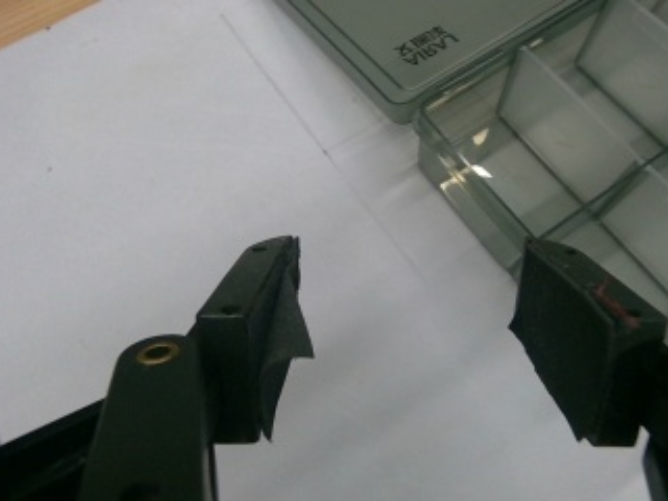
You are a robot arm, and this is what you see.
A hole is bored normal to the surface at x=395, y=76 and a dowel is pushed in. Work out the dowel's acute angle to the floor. 81 degrees.
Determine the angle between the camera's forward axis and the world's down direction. 21 degrees.
